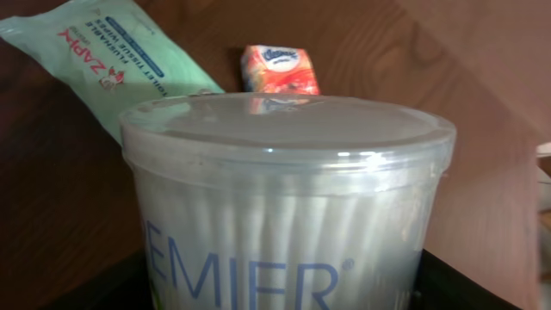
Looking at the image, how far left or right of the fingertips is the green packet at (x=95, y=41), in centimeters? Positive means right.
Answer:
-11
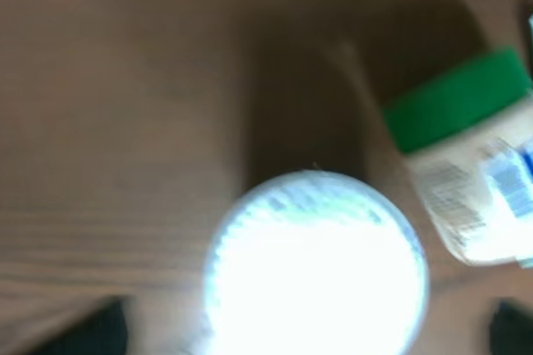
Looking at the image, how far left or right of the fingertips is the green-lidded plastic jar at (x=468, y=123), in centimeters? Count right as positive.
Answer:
+7
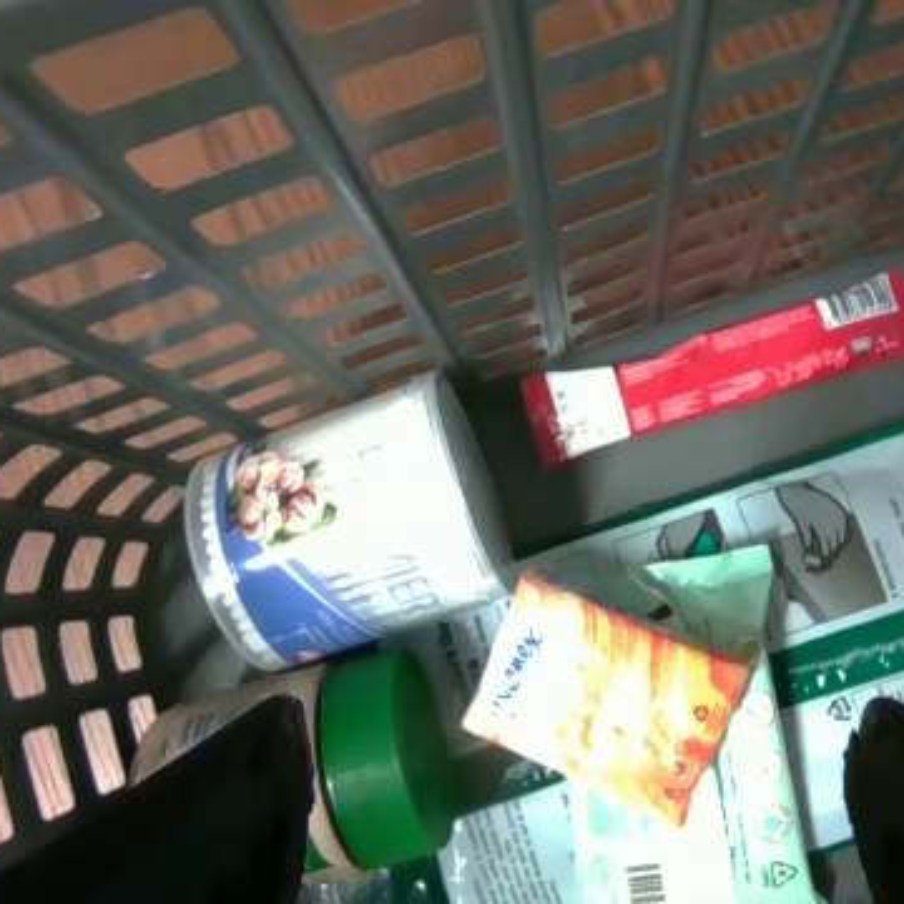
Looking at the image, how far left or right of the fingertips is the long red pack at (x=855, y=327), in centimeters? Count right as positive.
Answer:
+11
